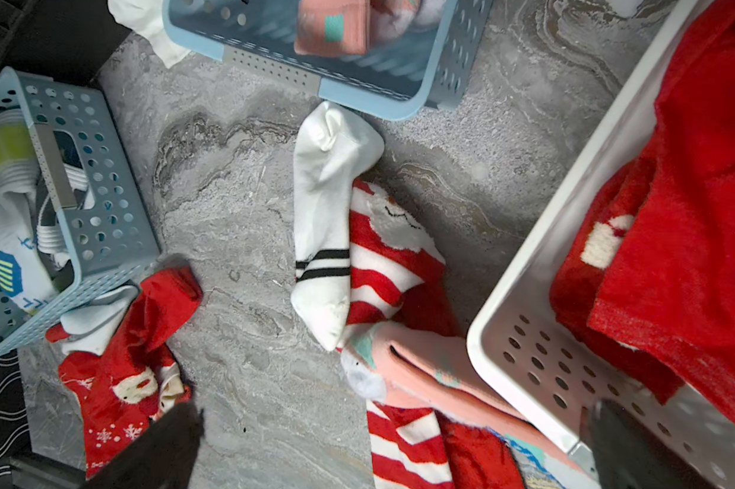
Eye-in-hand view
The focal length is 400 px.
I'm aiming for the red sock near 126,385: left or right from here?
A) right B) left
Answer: B
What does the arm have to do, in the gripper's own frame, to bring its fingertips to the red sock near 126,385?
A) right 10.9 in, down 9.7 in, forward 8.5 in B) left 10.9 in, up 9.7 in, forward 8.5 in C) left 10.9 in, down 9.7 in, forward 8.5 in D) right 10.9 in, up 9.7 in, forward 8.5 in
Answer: C
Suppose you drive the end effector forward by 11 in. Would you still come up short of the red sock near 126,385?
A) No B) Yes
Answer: A
